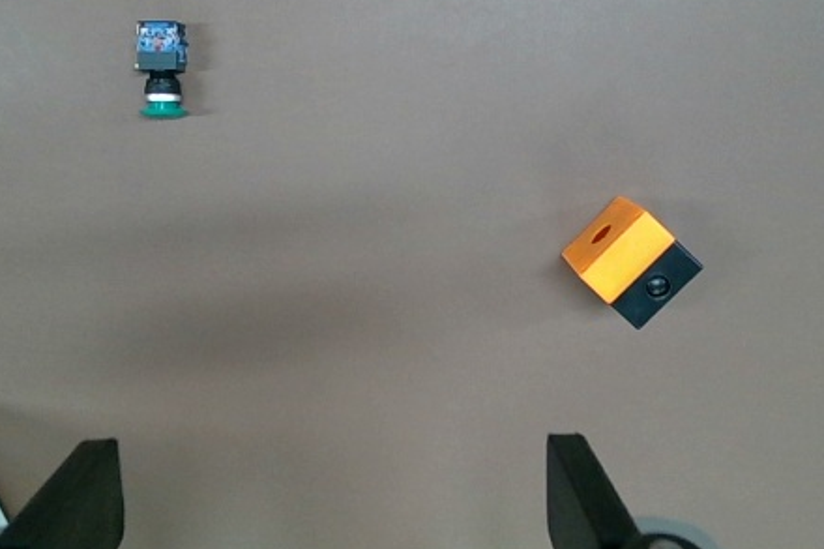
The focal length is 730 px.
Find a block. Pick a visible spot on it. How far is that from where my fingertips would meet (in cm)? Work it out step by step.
Where the fingertips would meet: at (335, 448), depth ≈ 16.4 cm
Block: at (626, 255), depth ≈ 55.8 cm
Forward = object depth - fingertip depth = 55.8 - 16.4 = 39.4 cm
Right of the fingertips ≈ 19.9 cm
Down from the fingertips ≈ -0.5 cm
Straight-line distance = √(forward² + right² + down²) = √(39.4² + 19.9² + (-0.5)²) = 44.1 cm
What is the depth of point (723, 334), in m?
0.647
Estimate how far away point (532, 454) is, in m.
0.675
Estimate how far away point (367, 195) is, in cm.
63.9
